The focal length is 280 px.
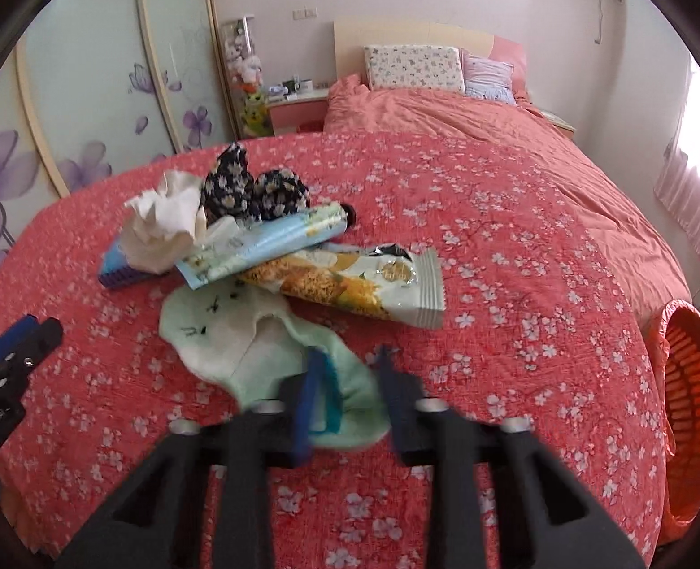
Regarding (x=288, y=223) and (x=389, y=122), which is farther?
(x=389, y=122)

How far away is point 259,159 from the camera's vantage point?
11.18 inches

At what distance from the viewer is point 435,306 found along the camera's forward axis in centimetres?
12.3

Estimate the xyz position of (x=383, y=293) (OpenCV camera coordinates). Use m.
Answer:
(0.016, 0.004, 0.129)

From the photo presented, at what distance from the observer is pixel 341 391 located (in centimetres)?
10.9

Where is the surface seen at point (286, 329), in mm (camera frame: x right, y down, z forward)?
(-31, 22, 134)

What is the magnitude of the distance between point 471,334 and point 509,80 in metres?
2.213

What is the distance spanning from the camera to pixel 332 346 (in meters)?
0.123

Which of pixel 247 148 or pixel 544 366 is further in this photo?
pixel 247 148

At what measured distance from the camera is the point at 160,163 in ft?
1.098

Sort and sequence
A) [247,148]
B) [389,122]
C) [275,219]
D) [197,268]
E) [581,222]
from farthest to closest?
[389,122]
[247,148]
[581,222]
[275,219]
[197,268]

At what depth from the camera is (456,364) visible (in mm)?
128

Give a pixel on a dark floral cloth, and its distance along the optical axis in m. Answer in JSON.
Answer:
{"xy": [253, 191], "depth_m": 0.169}

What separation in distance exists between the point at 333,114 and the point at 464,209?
121.9 cm

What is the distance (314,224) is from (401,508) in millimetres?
154

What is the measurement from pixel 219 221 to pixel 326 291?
0.084 meters

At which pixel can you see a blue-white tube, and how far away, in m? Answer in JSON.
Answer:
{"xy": [271, 240], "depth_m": 0.143}

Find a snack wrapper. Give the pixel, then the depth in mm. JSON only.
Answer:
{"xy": [351, 285], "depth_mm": 132}

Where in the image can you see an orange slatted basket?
(683, 375)

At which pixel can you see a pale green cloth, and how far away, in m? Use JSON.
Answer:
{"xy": [217, 334], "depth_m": 0.136}

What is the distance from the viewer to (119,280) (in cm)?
16.3

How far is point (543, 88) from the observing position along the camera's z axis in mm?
1434
